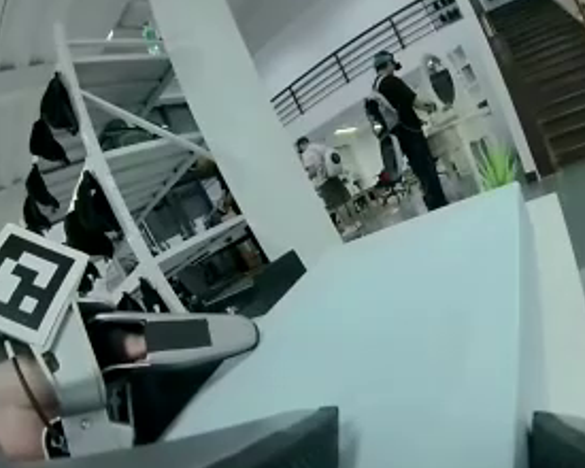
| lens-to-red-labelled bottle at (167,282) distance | not in this picture |
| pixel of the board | (428,415) |
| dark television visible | no |
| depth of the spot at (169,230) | 6.884 meters |
